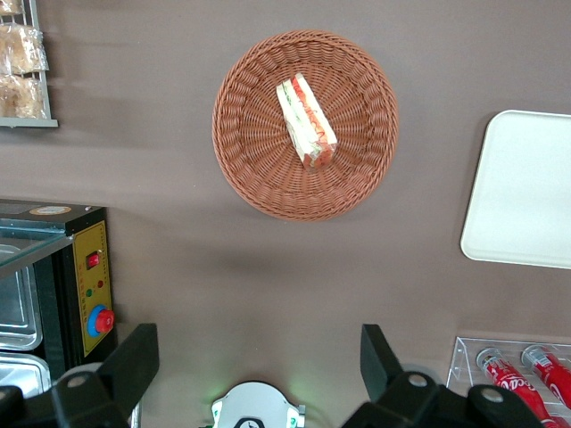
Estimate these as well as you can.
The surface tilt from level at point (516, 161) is 1 deg.
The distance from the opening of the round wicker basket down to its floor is 0.04m.
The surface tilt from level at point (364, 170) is 53 deg.
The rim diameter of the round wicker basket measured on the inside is 0.27m.
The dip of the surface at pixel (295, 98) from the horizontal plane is 47 deg.
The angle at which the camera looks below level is 75 deg.
